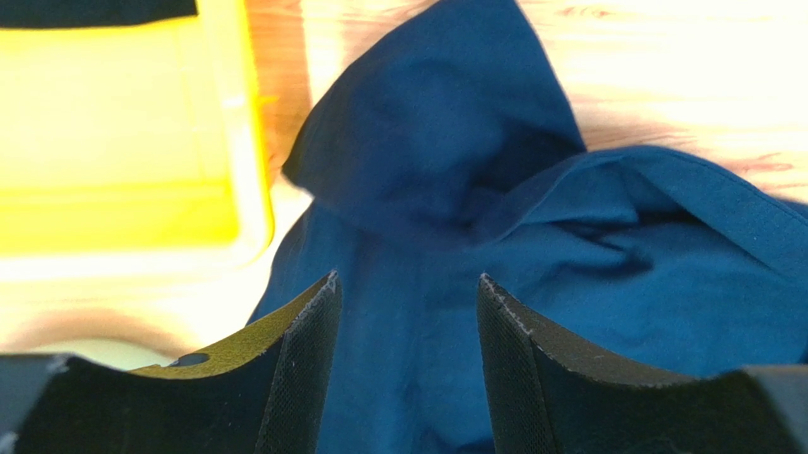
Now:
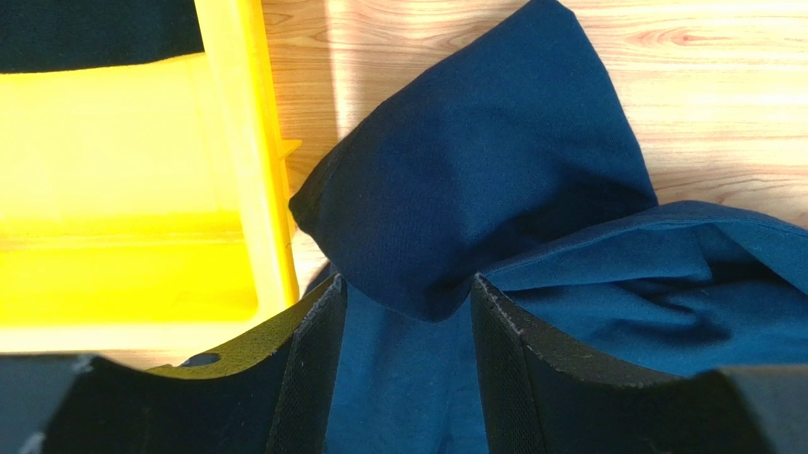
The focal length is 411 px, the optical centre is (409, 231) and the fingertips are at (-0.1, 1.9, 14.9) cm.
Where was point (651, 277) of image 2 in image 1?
[586, 217]
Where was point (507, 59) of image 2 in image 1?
[454, 23]
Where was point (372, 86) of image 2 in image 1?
[340, 52]
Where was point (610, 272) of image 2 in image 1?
[550, 213]
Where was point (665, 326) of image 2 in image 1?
[600, 264]
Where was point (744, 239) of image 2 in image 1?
[662, 180]
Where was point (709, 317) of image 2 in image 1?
[635, 253]
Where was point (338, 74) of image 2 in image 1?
[310, 40]
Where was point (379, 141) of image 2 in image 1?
[351, 100]
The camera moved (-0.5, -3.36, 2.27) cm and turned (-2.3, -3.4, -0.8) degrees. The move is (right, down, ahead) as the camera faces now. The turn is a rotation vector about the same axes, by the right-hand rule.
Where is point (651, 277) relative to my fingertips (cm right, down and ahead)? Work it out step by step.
In image 1: (586, 217)
Lens distortion: small
Without the rotation = (586, 217) rotated by (2.3, 3.4, 0.8) degrees = (616, 203)
Disparity in y = 203 - 277 = -74 px
Pixels from centre = 203 - 231 = -28 px
Depth = (focal length · move down - pixels from centre · move ahead) / disparity = (411 · (-3.36) - (-28) · 2.27) / (-74) = (-1380.96 - (-63.56)) / (-74) = -1317.4 / (-74) = 17.8 cm
Right of the camera = (x - centre x) · depth / focal length = (651 - 409) · 17.8 / 411 = 10.5 cm
Down from the camera = (y - centre y) · depth / focal length = (277 - 231) · 17.8 / 411 = 2.0 cm
Offset = (right, down, depth) - fingertips = (10.5, 2.0, 17.8) - (-0.1, 1.9, 14.9) = (10.6, 0.1, 2.9) cm
Would the fingertips close on that exact spot? no
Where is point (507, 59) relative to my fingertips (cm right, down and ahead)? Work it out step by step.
In image 1: (454, 23)
Lens distortion: small
Without the rotation = (454, 23) rotated by (2.3, 3.4, 0.8) degrees = (483, 1)
Disparity in y = 1 - 59 = -58 px
Pixels from centre = 1 - 231 = -230 px
Depth = (focal length · move down - pixels from centre · move ahead) / disparity = (411 · (-3.36) - (-230) · 2.27) / (-58) = (-1380.96 - (-522.1)) / (-58) = -858.86 / (-58) = 14.8 cm
Right of the camera = (x - centre x) · depth / focal length = (507 - 409) · 14.8 / 411 = 3.5 cm
Down from the camera = (y - centre y) · depth / focal length = (59 - 231) · 14.8 / 411 = -6.2 cm
Offset = (right, down, depth) - fingertips = (3.5, -6.2, 14.8) - (-0.1, 1.9, 14.9) = (3.6, -8.1, -0.1) cm
Would the fingertips close on that exact spot? no
